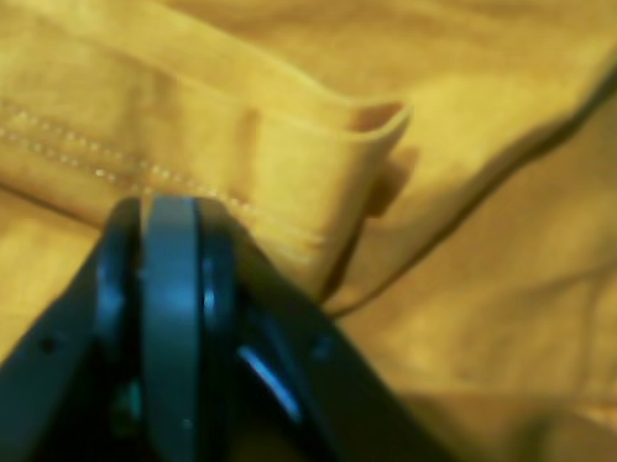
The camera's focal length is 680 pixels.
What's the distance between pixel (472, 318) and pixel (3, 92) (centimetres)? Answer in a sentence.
The estimated distance from pixel (3, 92) to pixel (472, 318) is 9.4 cm.
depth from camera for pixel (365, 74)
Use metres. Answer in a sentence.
Looking through the camera, pixel (365, 74) is about 0.137 m away.
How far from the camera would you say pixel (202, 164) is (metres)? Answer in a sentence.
From where the picture was taken, pixel (202, 164) is about 0.122 m away.
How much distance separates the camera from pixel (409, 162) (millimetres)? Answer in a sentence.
The range from the camera to pixel (409, 162) is 130 mm.
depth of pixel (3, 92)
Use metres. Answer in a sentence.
In camera coordinates, pixel (3, 92) has a depth of 0.116 m.
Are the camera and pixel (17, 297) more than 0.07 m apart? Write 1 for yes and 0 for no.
1
